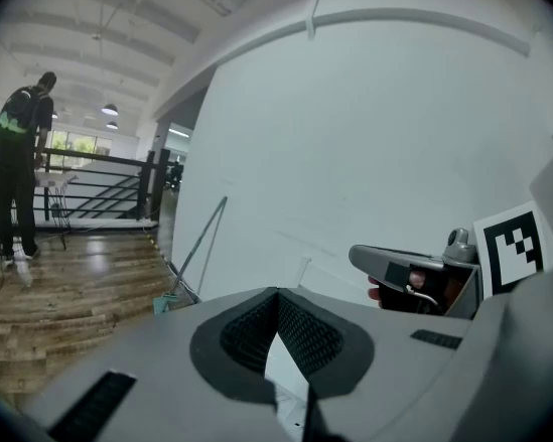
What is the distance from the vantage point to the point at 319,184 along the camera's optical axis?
1.790 ft

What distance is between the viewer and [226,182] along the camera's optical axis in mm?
837

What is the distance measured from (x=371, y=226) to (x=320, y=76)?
0.688m

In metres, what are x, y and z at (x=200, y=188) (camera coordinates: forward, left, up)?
(0.992, 0.533, 0.225)

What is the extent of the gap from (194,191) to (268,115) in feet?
2.456

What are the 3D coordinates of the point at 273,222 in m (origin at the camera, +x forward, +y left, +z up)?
(0.659, 0.013, -0.005)

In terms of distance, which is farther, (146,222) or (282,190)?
(146,222)

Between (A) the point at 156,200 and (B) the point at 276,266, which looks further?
(A) the point at 156,200

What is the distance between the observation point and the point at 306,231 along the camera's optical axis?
22.68 inches

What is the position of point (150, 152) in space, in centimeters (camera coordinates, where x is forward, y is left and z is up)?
(224.3, 240.2, 128.9)

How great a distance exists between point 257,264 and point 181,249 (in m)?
0.851

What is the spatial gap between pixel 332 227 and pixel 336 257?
108 millimetres

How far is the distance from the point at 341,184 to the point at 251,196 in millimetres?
421

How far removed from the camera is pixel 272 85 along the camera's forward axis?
2.154ft

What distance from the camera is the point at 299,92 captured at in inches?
22.62

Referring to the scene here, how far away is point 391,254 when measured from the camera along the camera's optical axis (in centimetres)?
12.6

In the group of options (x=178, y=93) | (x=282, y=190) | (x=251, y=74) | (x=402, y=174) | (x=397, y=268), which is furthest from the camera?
(x=178, y=93)

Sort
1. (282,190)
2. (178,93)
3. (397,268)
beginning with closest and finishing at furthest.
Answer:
(397,268), (282,190), (178,93)

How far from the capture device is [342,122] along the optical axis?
0.485m

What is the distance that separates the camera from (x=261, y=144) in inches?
27.41

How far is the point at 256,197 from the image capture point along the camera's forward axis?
71.3 centimetres

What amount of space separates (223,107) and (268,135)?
0.564 meters

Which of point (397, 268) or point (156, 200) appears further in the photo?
point (156, 200)
